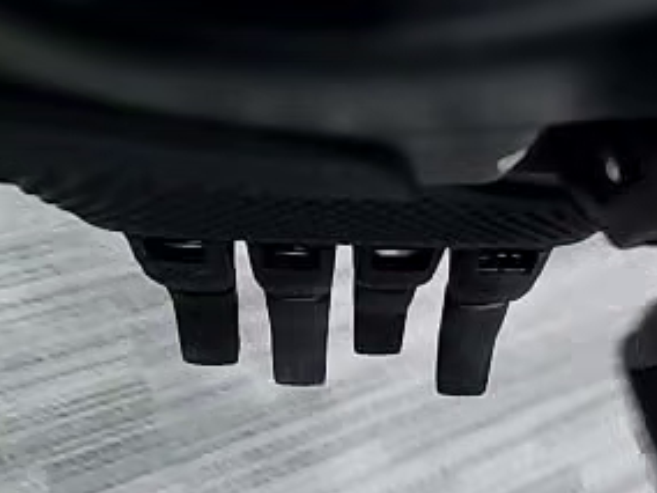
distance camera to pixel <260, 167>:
70 mm
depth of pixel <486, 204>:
79 mm
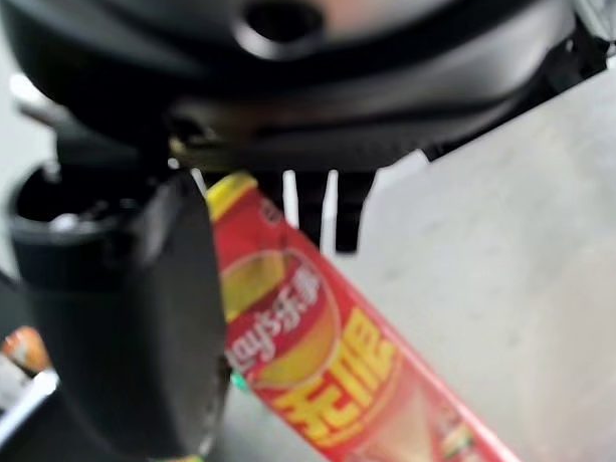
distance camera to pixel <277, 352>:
105 mm
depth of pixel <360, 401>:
109 mm
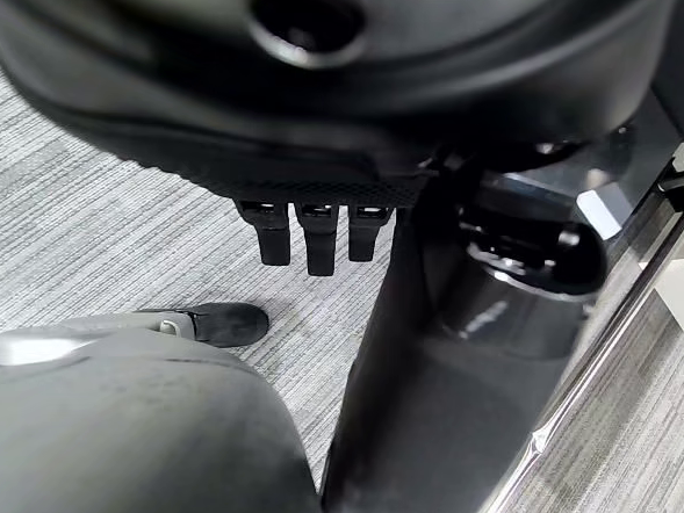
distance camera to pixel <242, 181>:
78 mm
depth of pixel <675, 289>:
712 mm
